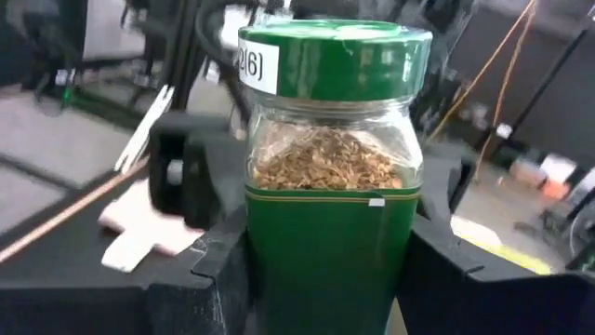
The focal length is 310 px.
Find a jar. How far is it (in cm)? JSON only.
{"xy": [333, 71], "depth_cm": 6.1}
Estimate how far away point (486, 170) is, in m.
4.76
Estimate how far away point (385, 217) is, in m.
0.07
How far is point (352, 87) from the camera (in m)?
0.06
